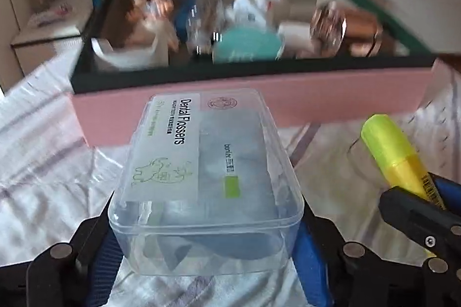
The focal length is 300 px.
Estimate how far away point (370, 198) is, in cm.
16.8
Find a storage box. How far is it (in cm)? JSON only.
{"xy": [206, 198], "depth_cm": 9.4}
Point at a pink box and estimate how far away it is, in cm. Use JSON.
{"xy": [343, 94], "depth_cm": 20.0}
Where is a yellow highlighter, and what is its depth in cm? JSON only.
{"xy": [403, 170], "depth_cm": 12.1}
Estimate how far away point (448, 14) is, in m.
1.42
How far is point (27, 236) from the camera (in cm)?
14.7
